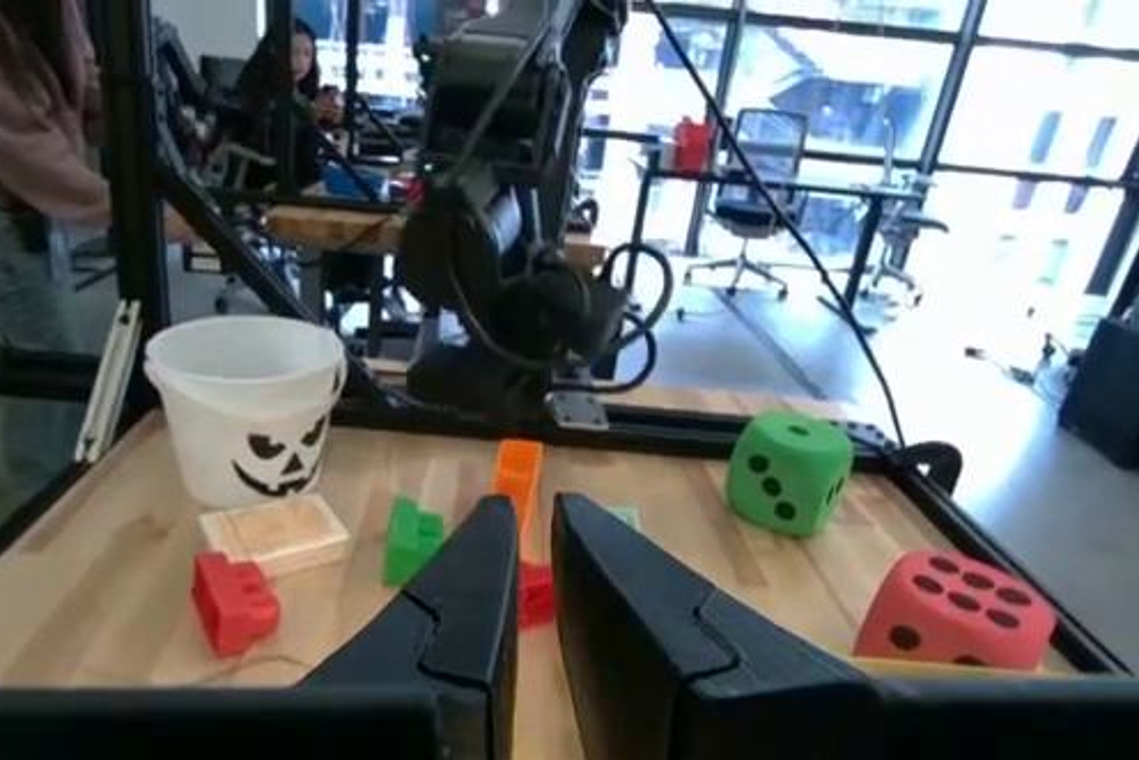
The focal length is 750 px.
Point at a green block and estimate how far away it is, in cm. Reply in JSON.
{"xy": [416, 526], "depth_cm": 53.0}
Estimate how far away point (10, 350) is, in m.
0.772
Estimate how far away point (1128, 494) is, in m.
2.819
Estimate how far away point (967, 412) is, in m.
3.466
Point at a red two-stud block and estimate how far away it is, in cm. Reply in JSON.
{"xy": [237, 607], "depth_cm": 43.4}
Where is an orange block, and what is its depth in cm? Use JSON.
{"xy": [517, 460], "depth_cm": 59.2}
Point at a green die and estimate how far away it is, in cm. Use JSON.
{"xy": [793, 448], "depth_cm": 59.5}
